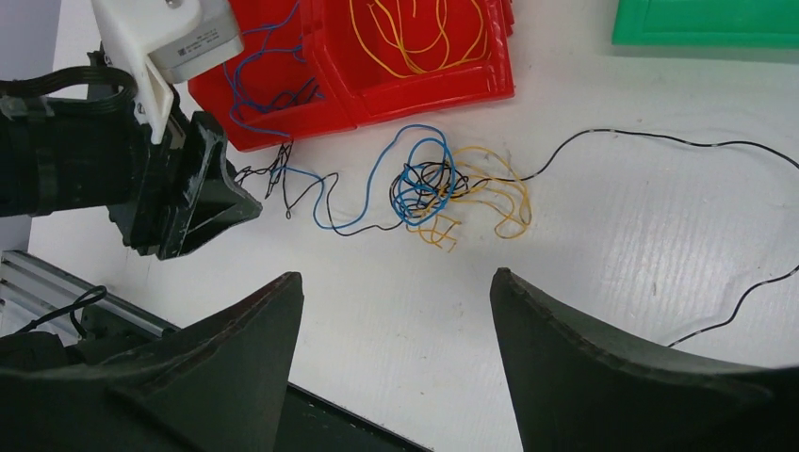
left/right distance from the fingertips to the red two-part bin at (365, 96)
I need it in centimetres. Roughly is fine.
Left 2 cm.
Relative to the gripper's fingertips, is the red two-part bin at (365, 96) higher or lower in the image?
Higher.
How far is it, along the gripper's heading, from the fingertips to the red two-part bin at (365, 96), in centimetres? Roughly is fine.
18 cm.
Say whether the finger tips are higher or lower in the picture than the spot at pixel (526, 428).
Higher.
